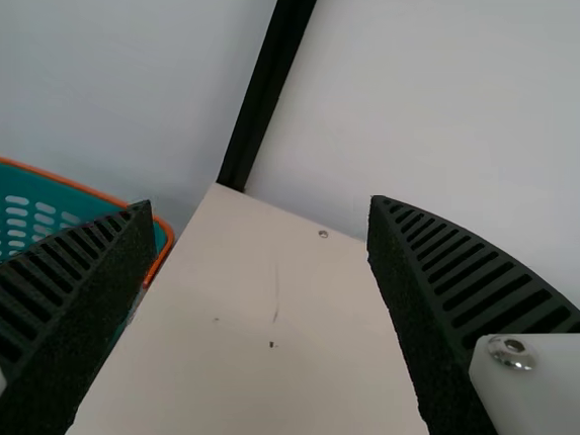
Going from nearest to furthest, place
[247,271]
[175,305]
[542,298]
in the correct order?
[542,298] → [175,305] → [247,271]

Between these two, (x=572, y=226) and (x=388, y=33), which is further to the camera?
(x=572, y=226)

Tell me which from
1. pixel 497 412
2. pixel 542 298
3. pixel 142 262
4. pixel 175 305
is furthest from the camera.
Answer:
pixel 175 305

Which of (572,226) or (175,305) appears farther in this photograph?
(572,226)

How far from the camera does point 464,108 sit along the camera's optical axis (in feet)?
1.636

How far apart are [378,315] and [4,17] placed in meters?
0.605

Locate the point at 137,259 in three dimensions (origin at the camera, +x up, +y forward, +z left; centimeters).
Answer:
(-1.3, 12.2, 4.7)

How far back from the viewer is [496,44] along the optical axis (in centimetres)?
45.1

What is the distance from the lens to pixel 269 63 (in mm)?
454

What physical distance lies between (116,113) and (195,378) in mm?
400

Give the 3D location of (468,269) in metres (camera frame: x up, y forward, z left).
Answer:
(-0.012, 0.093, -0.042)

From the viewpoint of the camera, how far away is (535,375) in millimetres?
64

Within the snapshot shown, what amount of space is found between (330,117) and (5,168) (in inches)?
16.17

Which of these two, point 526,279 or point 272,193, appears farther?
point 272,193

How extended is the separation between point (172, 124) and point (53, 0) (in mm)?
206

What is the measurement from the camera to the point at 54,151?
61.0cm

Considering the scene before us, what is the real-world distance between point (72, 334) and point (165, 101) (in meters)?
0.502

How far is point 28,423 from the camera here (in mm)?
74

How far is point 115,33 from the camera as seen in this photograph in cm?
49.3

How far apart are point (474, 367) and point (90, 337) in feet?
0.279

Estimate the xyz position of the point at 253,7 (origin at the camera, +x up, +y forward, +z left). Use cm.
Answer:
(24.7, 45.4, 4.3)

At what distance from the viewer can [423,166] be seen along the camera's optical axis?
1.803 feet

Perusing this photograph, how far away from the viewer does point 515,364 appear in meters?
0.065
